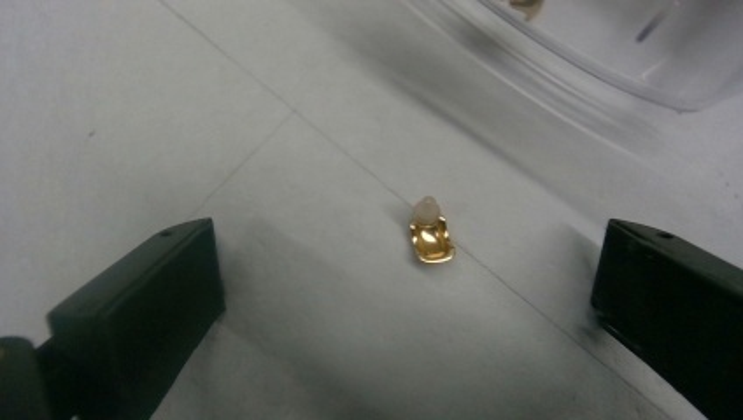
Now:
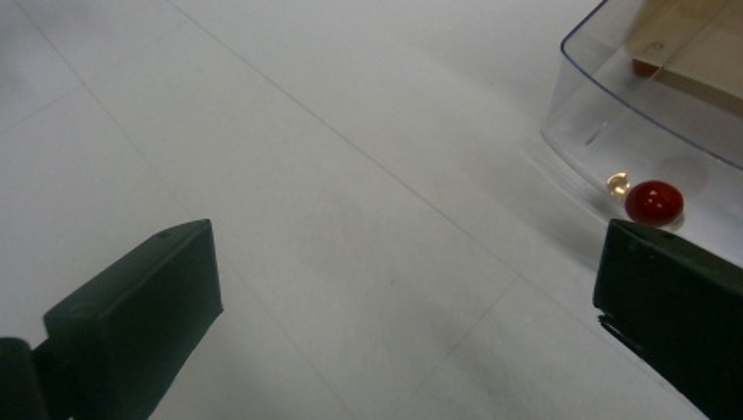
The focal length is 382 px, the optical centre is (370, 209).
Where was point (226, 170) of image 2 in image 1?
out of view
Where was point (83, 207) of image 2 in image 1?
out of view
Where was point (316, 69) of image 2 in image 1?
out of view
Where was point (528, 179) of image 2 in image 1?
out of view
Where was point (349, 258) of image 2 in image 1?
[21, 95]
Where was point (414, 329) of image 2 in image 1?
[117, 205]
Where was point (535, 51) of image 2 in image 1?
out of view
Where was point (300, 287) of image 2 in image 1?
out of view
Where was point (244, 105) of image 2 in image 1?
out of view
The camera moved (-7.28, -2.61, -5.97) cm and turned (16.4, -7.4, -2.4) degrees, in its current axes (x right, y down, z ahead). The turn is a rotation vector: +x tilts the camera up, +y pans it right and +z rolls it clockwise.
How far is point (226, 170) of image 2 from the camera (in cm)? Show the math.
Match in image 1: out of view, so can't triangulate
Depth by eye ≈ 21.9 cm
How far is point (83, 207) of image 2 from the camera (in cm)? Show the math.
Match in image 1: out of view, so can't triangulate
Depth by eye ≈ 21.9 cm
